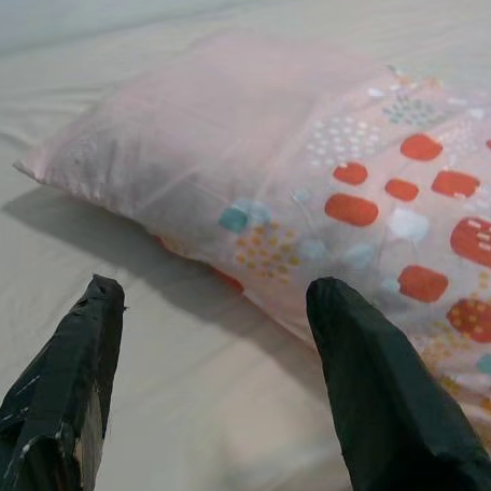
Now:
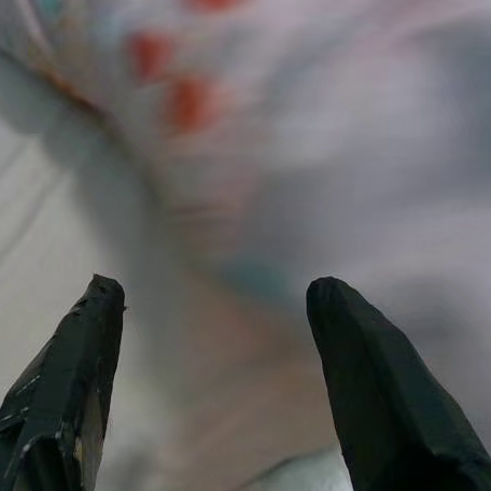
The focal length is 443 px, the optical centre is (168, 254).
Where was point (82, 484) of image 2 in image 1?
on the gripper
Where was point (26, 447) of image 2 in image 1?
on the gripper
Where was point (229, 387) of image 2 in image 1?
[227, 485]
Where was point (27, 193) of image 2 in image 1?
hidden
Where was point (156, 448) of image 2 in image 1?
out of view
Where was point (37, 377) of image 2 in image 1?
on the gripper
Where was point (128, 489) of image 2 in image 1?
out of view
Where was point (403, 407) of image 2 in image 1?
on the gripper
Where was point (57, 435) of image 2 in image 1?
on the gripper
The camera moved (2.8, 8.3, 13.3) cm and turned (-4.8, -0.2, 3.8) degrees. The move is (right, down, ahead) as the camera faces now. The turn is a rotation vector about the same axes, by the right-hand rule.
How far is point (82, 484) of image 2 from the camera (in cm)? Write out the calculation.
In image 1: it moves with the camera, so can't triangulate
Depth by eye ≈ 7.0 cm
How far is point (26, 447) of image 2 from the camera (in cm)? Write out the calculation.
In image 1: it moves with the camera, so can't triangulate
Depth by eye ≈ 6.1 cm
